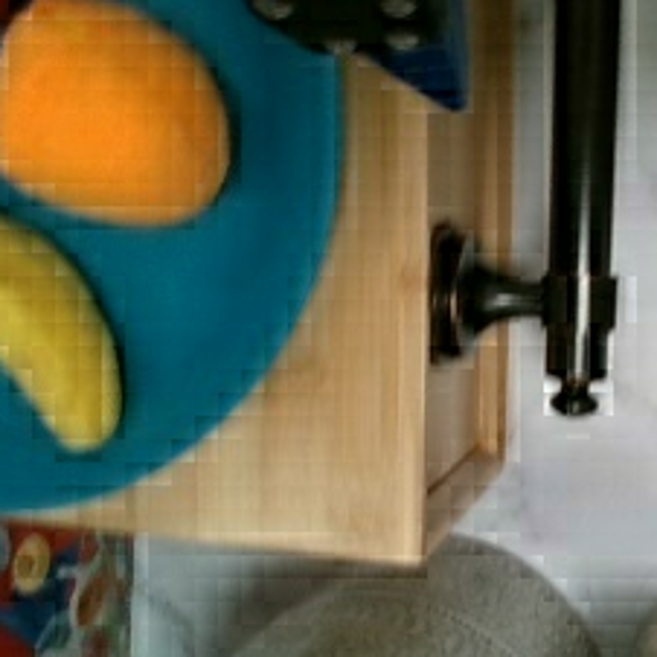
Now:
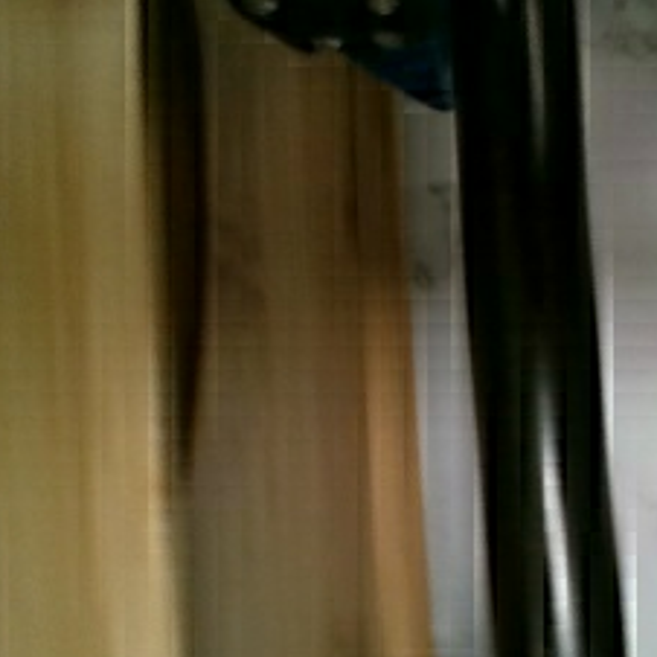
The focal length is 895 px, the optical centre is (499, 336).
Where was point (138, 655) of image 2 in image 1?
[416, 139]
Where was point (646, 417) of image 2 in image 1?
[655, 117]
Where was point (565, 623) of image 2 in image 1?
[589, 175]
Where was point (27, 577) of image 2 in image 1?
[372, 104]
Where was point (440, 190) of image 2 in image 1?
out of view
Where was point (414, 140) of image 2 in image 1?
out of view
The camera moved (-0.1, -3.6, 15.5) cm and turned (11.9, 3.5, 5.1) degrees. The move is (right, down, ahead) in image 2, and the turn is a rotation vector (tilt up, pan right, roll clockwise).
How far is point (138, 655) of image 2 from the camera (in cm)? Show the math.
In image 1: (416, 139)
Lens distortion: small
With the camera's turn undone = (416, 139) rotated by (-11.9, -3.5, -5.1) degrees = (354, 337)
Shift in y = 337 - 655 = -318 px
Pixels from centre = 337 - 336 = 1 px
Depth = (focal length * move down - pixels from centre * move ahead) / shift = (895 * (-3.6) - 1 * 15.5) / (-318) = (-3222 - 15.5) / (-318) = -3237.5 / (-318) = 10.2 cm
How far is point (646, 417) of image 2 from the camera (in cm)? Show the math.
In image 1: (655, 117)
Lens distortion: small
With the camera's turn undone = (655, 117) rotated by (-11.9, -3.5, -5.1) degrees = (584, 298)
Shift in y = 298 - 417 = -119 px
Pixels from centre = 298 - 336 = -38 px
Depth = (focal length * move down - pixels from centre * move ahead) / shift = (895 * (-3.6) - (-38) * 15.5) / (-119) = (-3222 - (-589)) / (-119) = -2633 / (-119) = 22.1 cm
